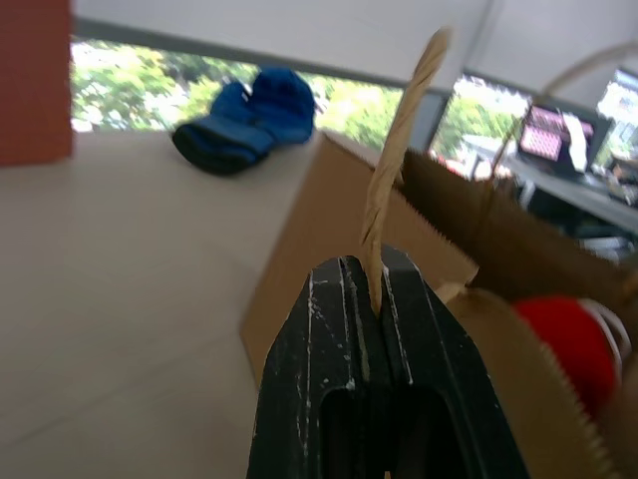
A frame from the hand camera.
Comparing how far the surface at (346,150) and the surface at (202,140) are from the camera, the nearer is the surface at (346,150).
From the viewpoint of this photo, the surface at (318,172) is 215 millimeters away.
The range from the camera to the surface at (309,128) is 638 millimeters.
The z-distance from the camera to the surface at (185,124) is 498 millimeters.
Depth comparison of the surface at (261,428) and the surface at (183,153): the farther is the surface at (183,153).
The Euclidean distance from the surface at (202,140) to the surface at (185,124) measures 39 millimeters.
